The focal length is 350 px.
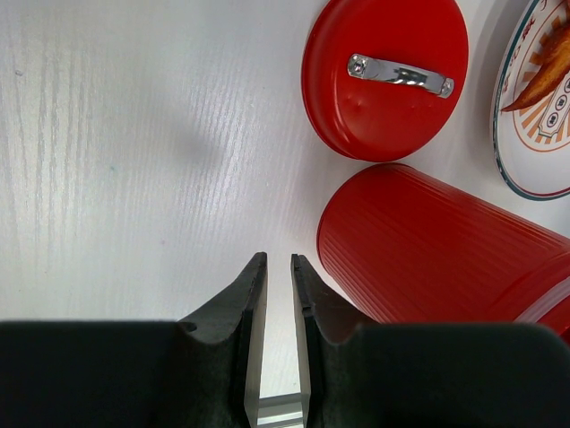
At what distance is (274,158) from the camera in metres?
0.222

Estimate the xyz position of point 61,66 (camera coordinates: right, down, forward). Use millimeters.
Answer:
(-106, -69, 164)

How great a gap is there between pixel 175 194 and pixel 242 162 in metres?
0.044

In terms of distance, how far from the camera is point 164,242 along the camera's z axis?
218 mm

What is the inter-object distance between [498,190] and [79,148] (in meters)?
0.325

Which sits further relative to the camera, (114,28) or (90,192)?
(90,192)

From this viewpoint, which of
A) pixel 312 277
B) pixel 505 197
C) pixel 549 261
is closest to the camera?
pixel 312 277

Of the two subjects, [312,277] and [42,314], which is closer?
[312,277]

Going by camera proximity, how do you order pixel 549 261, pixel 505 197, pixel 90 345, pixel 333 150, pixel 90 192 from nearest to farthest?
pixel 90 345 → pixel 549 261 → pixel 90 192 → pixel 333 150 → pixel 505 197

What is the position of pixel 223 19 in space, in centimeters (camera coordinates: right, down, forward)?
(-3.2, -10.0, 18.0)

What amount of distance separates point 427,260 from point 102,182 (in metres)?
0.176

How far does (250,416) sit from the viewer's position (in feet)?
0.259

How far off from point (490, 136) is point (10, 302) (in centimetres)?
33.0

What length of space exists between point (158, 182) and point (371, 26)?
146 millimetres

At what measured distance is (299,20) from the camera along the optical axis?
0.194 metres

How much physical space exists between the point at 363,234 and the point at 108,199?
0.488 feet

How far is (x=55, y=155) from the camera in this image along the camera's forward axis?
178mm

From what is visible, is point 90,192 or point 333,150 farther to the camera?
point 333,150

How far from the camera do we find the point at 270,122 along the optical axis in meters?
0.211

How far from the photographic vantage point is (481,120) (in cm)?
26.9

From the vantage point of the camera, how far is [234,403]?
0.064 meters

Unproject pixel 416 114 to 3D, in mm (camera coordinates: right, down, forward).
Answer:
(82, -62, 217)

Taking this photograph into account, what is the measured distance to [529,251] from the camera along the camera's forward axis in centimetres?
14.8
